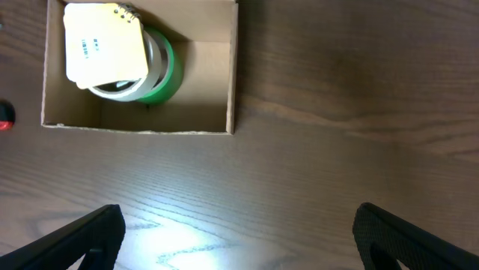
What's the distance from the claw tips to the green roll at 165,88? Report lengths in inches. 9.5 in in a straight line.
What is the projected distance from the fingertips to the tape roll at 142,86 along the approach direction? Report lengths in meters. Looks like 0.189 m.
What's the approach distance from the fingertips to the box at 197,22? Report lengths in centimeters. Still 24.5 cm.
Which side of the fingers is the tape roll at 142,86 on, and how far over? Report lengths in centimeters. 10.4 cm left to line up with the tape roll at 142,86.
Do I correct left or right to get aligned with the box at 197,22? Left.
